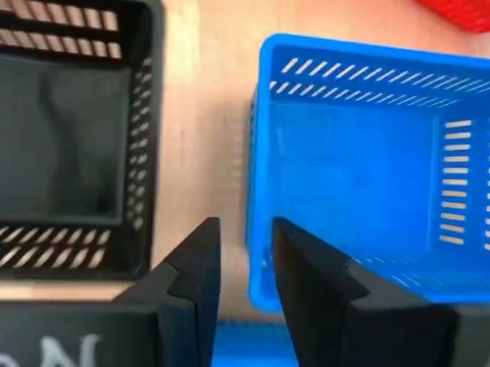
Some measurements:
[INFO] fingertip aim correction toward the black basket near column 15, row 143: left by 10.6 cm; up by 1.8 cm
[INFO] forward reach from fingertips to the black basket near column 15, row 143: 6.4 cm
